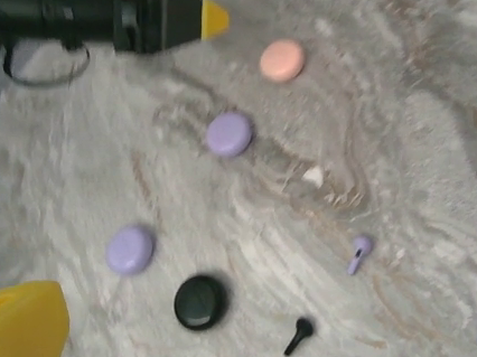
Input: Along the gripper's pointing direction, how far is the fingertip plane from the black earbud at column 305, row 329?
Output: 6.8 in
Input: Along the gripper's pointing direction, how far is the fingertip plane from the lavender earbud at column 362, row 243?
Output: 8.5 in
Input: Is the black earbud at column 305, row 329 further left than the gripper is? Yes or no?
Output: no
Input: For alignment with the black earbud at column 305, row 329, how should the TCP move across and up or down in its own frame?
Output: 0.8 in right, 8.7 in down
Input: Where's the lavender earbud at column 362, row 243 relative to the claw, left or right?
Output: right
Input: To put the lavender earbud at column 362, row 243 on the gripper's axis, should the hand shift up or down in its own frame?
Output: down
